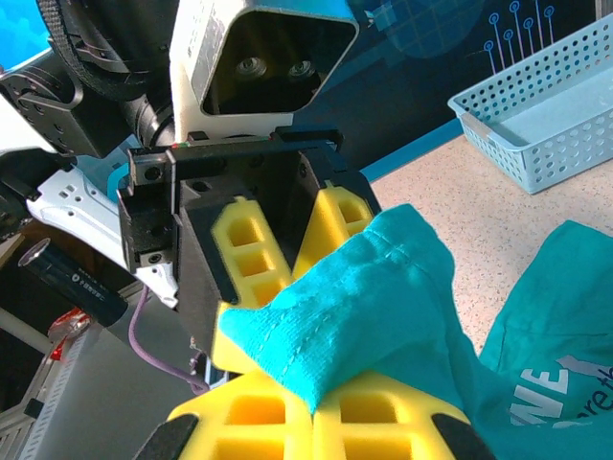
(1) Looking at this photo, what's the depth of the point at (223,123)?
[A] 0.077 meters
[B] 0.150 meters
Solution: [B]
(2) What's the camera depth reading for the point at (318,214)?
[A] 0.084 meters
[B] 0.149 meters
[C] 0.476 meters
[D] 0.267 meters
Solution: [B]
(3) Would the point at (241,121) be farther from the viewpoint than the point at (521,317)?
[A] Yes
[B] No
Solution: [B]
(4) what depth is the point at (104,216) at
[A] 0.424 meters
[B] 0.055 meters
[C] 0.214 meters
[D] 0.108 meters
Solution: [A]
(5) Find the distance between the point at (69,288) and the point at (223,123).
[A] 0.405 meters
[B] 0.721 meters
Solution: [B]
(6) How far away does the point at (128,69) sit from the point where this was shot?
[A] 0.172 meters
[B] 0.274 meters
Solution: [A]
(7) For this image, is the point at (69,288) less than 0.3 meters away from the camera?
[A] No
[B] Yes
Solution: [A]
